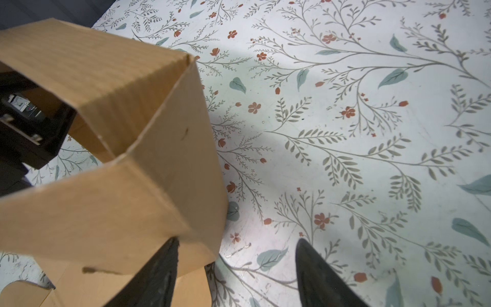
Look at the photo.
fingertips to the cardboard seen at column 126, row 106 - 8 centimeters
